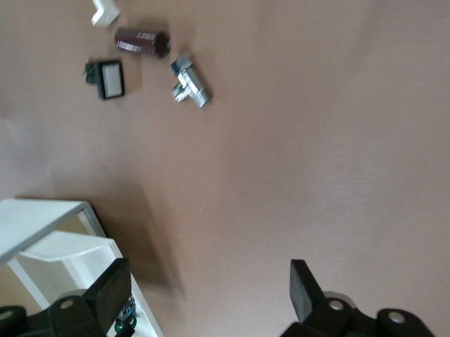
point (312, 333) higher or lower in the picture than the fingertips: Lower.
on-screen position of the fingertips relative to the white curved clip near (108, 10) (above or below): Below.
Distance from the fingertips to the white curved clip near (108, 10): 33.1 cm.
